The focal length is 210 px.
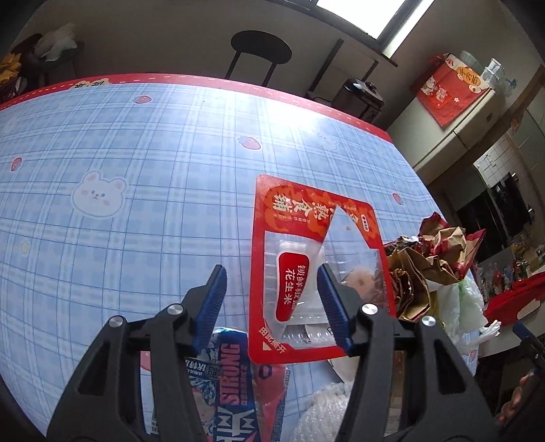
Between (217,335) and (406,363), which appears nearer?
(406,363)

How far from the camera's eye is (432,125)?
42.92 inches

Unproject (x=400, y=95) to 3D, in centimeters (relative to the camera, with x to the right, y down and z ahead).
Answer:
(105.9, -102.4, 128.8)

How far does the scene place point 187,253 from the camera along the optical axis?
16.1 centimetres

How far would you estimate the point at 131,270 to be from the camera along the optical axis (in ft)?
0.446

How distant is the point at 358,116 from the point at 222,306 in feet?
3.863

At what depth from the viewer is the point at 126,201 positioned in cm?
15.9

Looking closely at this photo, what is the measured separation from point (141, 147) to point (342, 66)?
136.8 centimetres

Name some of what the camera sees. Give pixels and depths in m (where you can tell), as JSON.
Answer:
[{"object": "blue snack wrapper", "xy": [235, 390], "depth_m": 0.102}, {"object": "red-rimmed clear tray", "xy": [311, 271]}]

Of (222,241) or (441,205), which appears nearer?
(222,241)

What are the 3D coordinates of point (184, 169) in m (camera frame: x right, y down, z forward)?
(-0.091, -0.050, 0.199)

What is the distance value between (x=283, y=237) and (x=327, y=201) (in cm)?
6.4

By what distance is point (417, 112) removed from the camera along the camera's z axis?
1179 millimetres

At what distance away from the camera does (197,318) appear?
0.068 meters

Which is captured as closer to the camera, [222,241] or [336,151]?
[222,241]

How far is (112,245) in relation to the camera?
137mm

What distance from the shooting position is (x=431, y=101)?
1.033 metres

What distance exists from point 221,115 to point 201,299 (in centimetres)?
25.7
